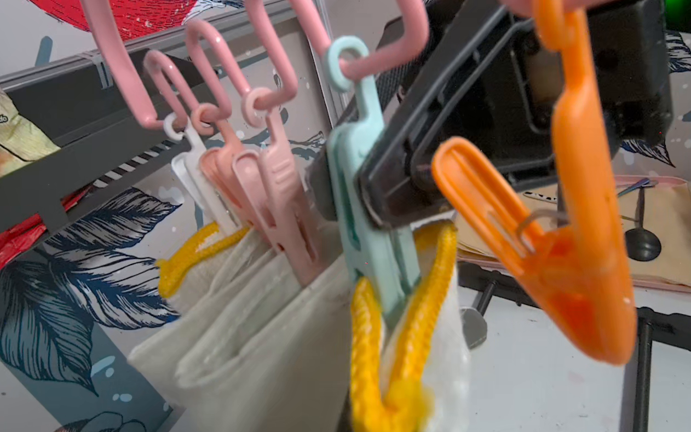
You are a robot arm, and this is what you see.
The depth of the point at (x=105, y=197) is 13.2 inches.
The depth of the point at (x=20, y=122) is 12.4 inches.
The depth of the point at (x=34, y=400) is 18.0 inches.
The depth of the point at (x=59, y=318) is 18.5 inches.
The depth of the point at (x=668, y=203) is 22.8 inches.
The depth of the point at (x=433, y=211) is 3.8 inches.
